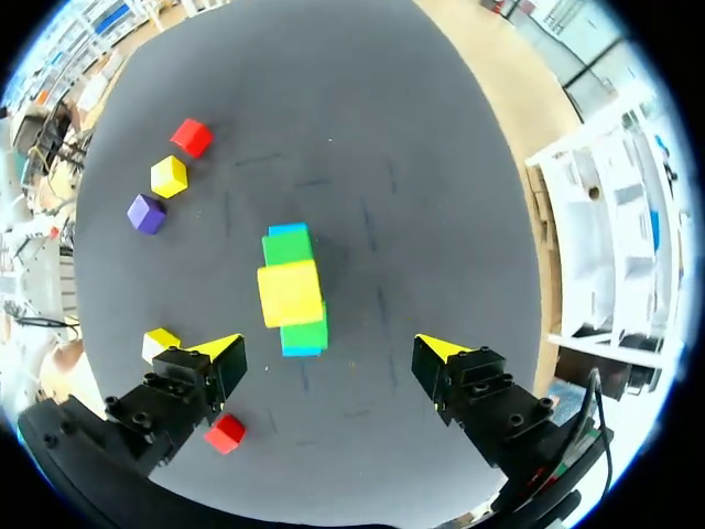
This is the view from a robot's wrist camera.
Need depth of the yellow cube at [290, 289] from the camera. approx. 4.5 inches
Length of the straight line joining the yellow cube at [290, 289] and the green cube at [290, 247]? approx. 1.5 inches
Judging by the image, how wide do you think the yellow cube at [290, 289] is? approx. 1.2 inches
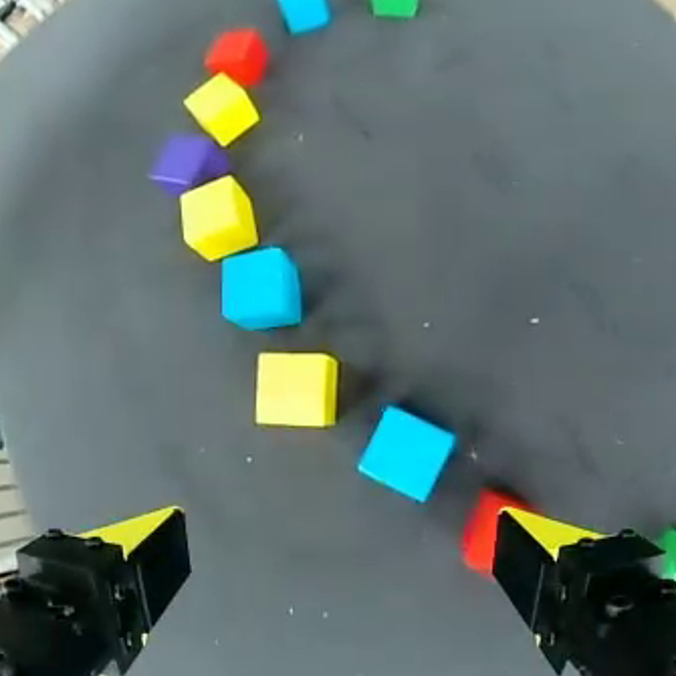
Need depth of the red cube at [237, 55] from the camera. approx. 8.4 inches
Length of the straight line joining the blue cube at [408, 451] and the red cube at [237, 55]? approx. 10.1 inches
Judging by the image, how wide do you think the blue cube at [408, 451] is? approx. 1.2 inches
